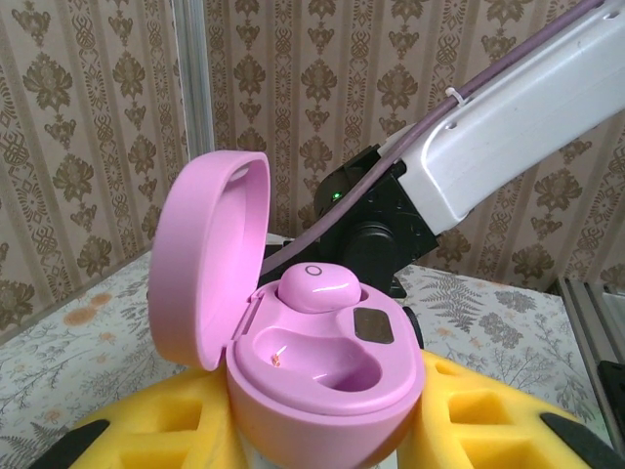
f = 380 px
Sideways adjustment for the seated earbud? 0.3 centimetres to the left
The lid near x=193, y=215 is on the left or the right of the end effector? Left
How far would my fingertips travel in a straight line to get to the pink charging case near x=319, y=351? 1.5 centimetres
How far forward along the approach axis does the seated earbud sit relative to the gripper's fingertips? 0.6 centimetres
